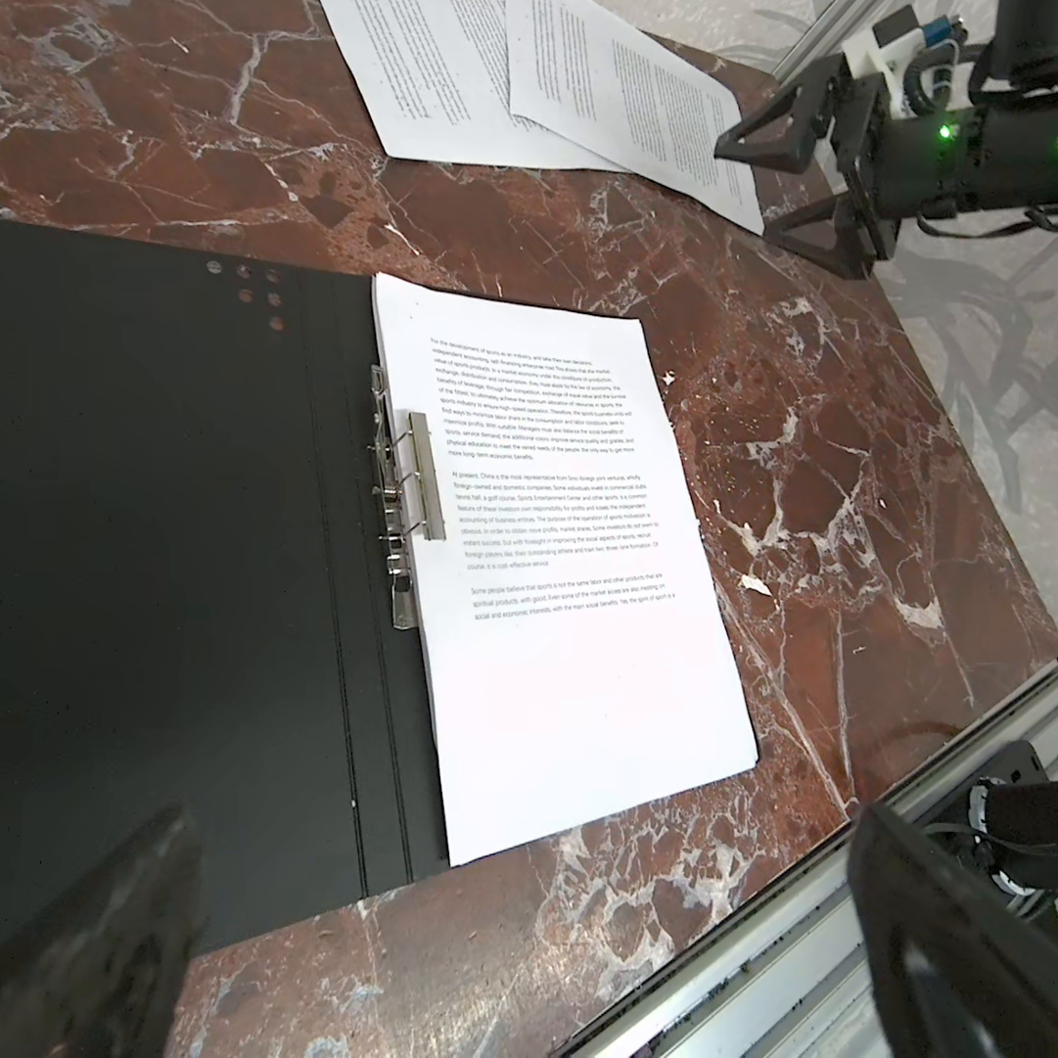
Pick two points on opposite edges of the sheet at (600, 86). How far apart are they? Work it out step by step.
Real size ≈ 29.4 cm
Edges: (507, 25), (755, 188)
Size in the image = √((755 − 507)² + (188 − 25)²) = 297 px
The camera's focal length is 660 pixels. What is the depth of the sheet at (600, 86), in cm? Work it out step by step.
Depth = focal length × real size ÷ size in the image = 660 × 29.4 ÷ 297 = 65.3 cm
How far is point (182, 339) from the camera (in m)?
0.334
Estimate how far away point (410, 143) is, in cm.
46.9
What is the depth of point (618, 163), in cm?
58.9
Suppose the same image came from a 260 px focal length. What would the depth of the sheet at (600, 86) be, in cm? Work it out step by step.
Depth = focal length × real size ÷ size in the image = 260 × 29.4 ÷ 297 = 25.7 cm
